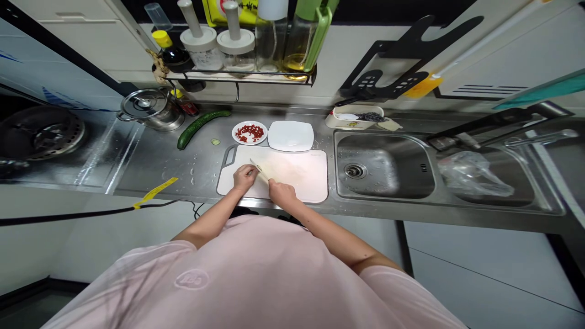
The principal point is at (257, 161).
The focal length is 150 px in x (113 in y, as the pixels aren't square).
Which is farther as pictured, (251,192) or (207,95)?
(207,95)

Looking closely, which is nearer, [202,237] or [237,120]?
[202,237]

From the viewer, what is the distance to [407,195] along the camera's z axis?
2.137ft

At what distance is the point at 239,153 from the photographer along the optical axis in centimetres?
57.4

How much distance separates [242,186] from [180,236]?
22.5cm

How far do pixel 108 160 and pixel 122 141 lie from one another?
0.396ft

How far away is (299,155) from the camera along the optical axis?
55.9 cm

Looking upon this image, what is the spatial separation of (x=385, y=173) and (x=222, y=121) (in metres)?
0.86

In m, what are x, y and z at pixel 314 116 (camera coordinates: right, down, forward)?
(0.243, -0.257, 0.619)

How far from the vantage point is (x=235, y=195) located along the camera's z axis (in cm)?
45.7

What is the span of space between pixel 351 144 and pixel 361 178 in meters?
0.24

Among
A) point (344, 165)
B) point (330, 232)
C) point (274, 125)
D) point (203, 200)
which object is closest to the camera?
point (330, 232)

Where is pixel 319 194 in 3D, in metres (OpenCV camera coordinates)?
(0.220, 0.153, 0.508)

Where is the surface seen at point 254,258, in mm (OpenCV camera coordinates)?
(-3, 184, 209)

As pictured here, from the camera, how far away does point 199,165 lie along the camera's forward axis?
0.57 metres

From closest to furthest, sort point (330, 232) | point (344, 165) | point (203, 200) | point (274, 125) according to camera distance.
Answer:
point (330, 232) < point (203, 200) < point (274, 125) < point (344, 165)

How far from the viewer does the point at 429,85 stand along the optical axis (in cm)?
41.4

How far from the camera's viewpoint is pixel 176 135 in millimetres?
642

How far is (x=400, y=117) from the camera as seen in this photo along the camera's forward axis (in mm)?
592

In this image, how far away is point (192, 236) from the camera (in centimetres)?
31.9

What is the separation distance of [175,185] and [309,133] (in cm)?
58.5

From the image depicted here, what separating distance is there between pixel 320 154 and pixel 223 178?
39.2 centimetres

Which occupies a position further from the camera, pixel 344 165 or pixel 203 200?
pixel 344 165
